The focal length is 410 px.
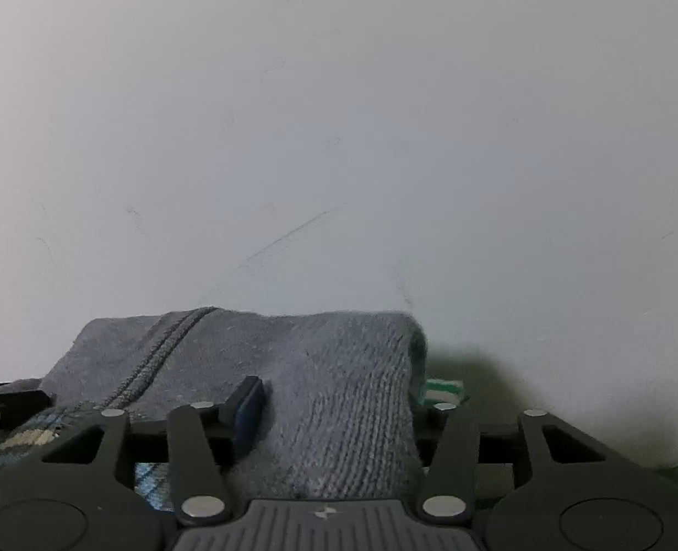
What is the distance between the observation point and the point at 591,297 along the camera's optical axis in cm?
27.2

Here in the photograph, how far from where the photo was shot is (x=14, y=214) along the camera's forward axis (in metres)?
0.375

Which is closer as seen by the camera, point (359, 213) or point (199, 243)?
point (359, 213)

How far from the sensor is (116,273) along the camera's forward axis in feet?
1.201

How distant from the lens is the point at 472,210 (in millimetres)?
270

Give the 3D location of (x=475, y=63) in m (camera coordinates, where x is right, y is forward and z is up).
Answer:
(0.088, 0.228, 0.137)

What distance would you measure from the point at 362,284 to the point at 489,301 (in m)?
0.097

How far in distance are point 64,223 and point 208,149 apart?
0.204 meters

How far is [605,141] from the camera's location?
0.739 ft

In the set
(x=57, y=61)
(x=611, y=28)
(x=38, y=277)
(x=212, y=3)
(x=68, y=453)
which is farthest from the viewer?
(x=38, y=277)

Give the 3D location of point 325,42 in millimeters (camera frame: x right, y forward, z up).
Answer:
(-8, 244, 157)

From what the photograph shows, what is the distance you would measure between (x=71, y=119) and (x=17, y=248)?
0.205 m

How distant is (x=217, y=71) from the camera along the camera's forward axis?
267 mm

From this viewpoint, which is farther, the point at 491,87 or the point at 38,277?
the point at 38,277

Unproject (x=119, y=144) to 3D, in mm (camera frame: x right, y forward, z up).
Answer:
(-191, 309, 116)

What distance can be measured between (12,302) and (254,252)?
0.413 metres

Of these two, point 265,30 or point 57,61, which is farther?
point 57,61

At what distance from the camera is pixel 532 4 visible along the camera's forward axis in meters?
0.201

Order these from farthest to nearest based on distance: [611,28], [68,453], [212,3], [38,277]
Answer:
1. [38,277]
2. [212,3]
3. [611,28]
4. [68,453]

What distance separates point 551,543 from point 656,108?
0.293 meters

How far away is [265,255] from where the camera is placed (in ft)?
1.051

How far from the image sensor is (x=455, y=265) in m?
0.289

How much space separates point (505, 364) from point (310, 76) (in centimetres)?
26.5
